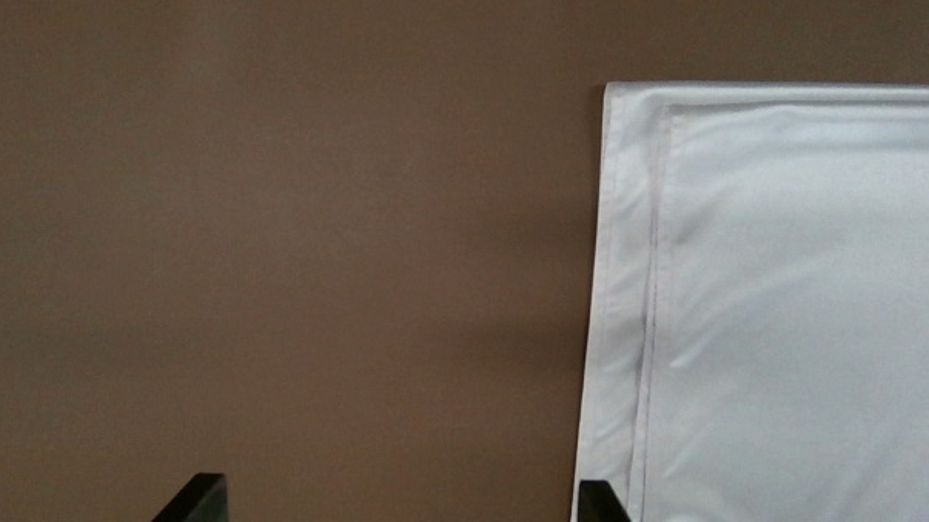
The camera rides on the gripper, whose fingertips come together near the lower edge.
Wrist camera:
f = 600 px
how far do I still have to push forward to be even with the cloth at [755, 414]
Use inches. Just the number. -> 10.5
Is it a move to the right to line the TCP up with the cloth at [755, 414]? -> Yes.
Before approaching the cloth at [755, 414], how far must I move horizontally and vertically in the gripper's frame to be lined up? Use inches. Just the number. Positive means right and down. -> 9.5, 2.3
